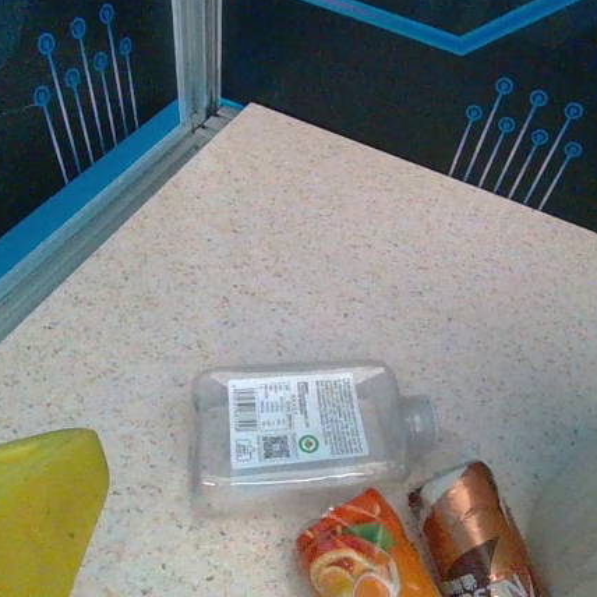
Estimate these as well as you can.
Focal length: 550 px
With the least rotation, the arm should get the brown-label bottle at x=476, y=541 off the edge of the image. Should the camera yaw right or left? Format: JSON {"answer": "left"}
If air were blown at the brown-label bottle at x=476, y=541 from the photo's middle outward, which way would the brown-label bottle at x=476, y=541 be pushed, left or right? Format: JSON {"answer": "right"}
